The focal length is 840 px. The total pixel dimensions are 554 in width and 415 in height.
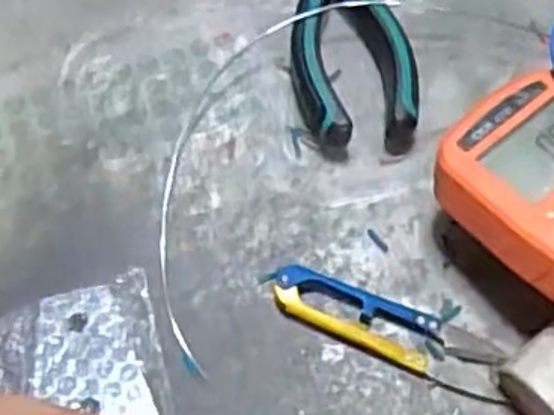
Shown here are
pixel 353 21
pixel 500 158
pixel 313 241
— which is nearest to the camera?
pixel 500 158

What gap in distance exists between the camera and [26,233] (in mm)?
364

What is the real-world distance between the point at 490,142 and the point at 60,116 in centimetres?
19.3

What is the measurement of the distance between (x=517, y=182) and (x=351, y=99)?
0.102m

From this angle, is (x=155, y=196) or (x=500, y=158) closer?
(x=500, y=158)

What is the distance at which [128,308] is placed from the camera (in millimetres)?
339

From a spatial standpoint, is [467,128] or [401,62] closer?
[467,128]

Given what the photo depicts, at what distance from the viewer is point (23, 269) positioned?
1.169 ft

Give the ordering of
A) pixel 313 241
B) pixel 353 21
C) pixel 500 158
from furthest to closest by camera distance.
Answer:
pixel 353 21, pixel 313 241, pixel 500 158

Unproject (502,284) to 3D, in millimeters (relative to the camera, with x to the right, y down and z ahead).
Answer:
(92, 32, 349)

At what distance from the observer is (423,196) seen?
1.216ft

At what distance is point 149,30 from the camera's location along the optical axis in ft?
1.327

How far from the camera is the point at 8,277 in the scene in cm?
35.5

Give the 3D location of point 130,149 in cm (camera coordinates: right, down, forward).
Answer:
(-6.7, -2.6, 38.1)

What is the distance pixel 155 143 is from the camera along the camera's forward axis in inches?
15.02

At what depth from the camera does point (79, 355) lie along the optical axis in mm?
324

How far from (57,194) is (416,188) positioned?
158mm

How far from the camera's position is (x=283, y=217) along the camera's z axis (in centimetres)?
36.6

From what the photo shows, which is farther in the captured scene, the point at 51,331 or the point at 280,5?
the point at 280,5

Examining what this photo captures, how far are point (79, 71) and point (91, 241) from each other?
87 mm

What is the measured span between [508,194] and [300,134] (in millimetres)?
107

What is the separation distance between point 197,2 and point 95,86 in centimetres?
6.6

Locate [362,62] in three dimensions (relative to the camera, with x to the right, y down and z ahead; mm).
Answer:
(40, -69, 398)
